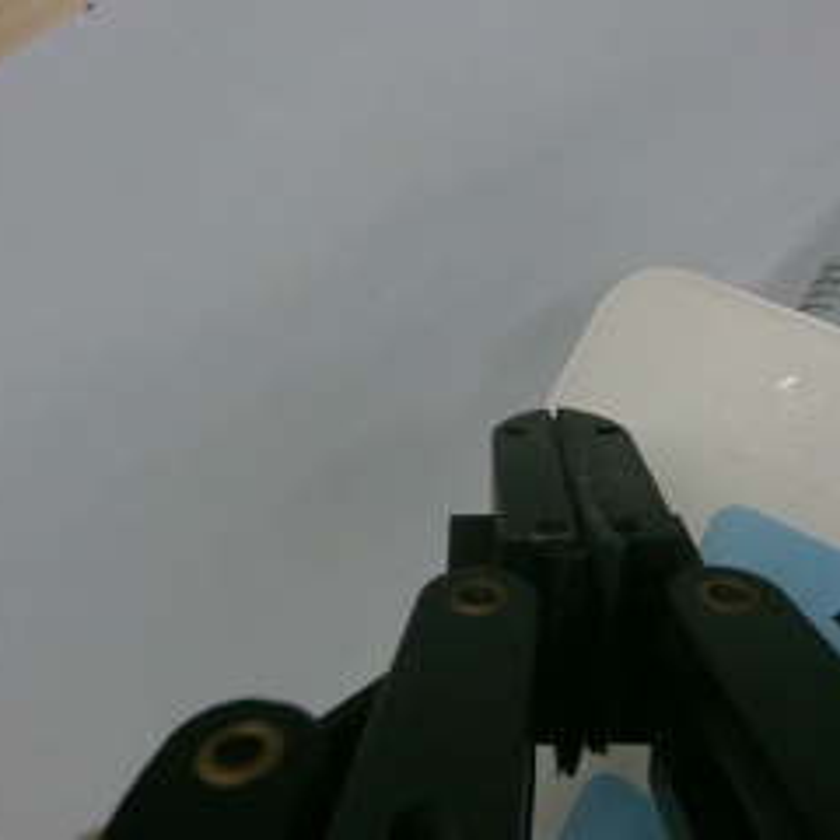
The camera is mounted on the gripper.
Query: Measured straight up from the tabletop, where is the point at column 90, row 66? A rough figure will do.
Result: 0 centimeters.
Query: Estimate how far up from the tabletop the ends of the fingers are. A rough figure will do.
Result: 4 centimeters.
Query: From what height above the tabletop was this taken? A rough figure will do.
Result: 15 centimeters.
